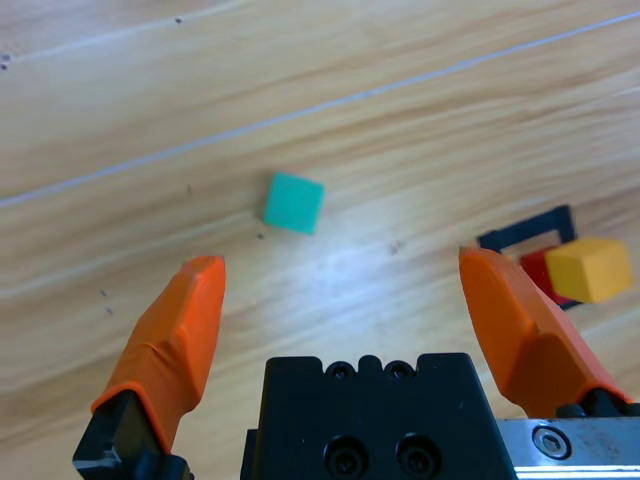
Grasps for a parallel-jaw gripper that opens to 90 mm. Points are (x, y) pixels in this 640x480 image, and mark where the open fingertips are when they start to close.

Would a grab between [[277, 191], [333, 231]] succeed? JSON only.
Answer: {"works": false, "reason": "finger_hits_object"}

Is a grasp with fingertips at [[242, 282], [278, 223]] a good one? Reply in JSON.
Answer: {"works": false, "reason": "finger_hits_object"}

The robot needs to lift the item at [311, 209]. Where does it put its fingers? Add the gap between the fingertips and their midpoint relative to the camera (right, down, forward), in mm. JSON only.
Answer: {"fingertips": [[254, 195], [326, 214]], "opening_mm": 62, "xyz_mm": [-23, -32, 329]}

